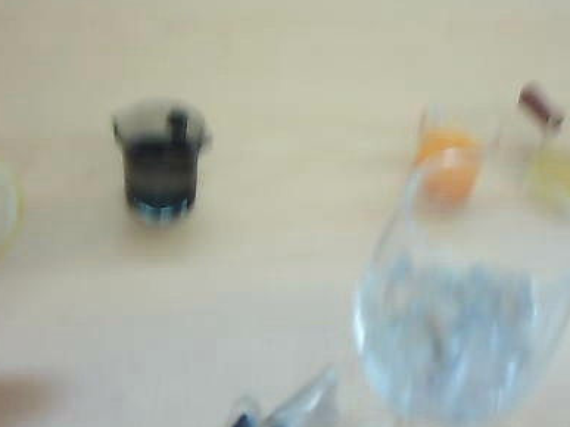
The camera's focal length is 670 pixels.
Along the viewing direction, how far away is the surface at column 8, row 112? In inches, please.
around 21.2in
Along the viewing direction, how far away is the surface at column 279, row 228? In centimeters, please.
around 48.5cm
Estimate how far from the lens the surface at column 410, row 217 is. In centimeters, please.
around 51.0cm
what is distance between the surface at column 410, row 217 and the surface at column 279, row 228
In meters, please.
around 0.104m
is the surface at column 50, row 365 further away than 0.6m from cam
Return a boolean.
false
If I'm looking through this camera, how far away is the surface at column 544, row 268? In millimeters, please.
around 489mm
